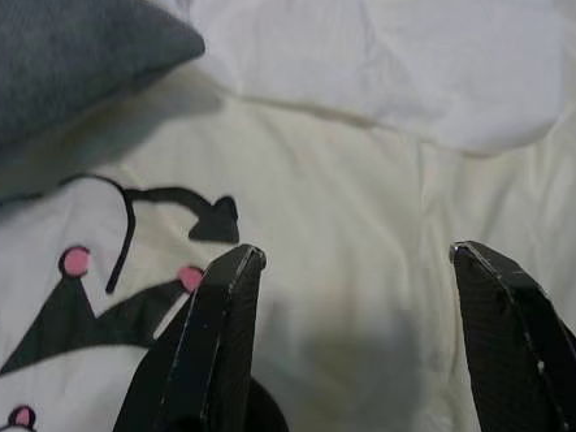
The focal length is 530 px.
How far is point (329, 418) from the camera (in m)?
0.191
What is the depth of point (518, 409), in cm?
7.8
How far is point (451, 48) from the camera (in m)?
0.232
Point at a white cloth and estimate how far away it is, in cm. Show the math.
Location: (454, 63)
Opposite edges: (163, 4), (559, 73)
Size in pixels = sqrt((559 - 163)^2 + (73 - 4)^2) = 402 px
Real size: about 17.8 cm
Depth = focal length * real size / size in pixels = 530 * 17.8 / 402 = 23.5 cm
